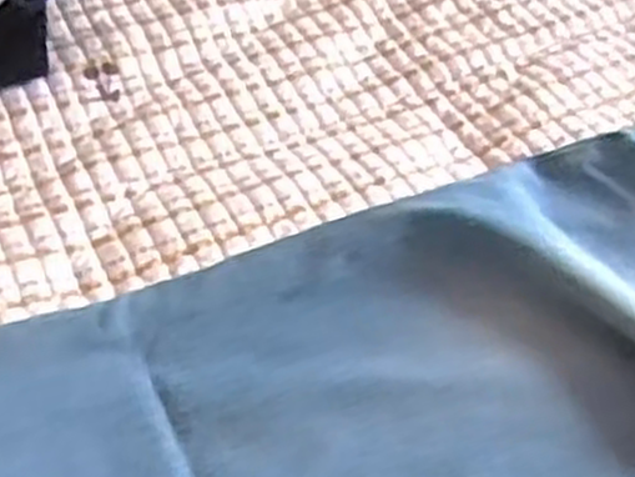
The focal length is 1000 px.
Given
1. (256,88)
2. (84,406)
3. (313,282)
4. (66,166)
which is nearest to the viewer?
(84,406)

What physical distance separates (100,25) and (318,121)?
16.4 centimetres

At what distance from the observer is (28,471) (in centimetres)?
43.1

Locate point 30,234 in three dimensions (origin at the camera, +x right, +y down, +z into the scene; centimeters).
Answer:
(-14.8, -0.3, 52.3)

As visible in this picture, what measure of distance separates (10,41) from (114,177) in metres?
0.109

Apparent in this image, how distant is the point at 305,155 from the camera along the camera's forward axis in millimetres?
584

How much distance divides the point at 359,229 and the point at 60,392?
16.3 centimetres

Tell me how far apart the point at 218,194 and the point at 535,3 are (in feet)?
0.972

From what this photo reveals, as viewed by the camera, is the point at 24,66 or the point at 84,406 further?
the point at 24,66

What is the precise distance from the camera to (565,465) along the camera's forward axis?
46.5 centimetres

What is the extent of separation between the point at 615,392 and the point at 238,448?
182mm

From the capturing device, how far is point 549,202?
541mm

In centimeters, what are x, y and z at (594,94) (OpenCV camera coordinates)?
(17.8, -9.3, 63.2)

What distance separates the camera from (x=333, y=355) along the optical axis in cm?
47.5

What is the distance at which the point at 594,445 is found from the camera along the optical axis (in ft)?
1.540

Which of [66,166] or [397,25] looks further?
[397,25]

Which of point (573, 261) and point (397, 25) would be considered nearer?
point (573, 261)

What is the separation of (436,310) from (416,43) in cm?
24.9

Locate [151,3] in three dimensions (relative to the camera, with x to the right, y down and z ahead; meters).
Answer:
(-0.112, -0.160, 0.678)

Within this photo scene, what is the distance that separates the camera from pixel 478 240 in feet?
1.640

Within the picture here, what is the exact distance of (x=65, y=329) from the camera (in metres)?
0.464

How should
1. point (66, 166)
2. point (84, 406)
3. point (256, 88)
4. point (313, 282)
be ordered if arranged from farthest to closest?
point (256, 88)
point (66, 166)
point (313, 282)
point (84, 406)

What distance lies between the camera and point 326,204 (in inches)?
21.53
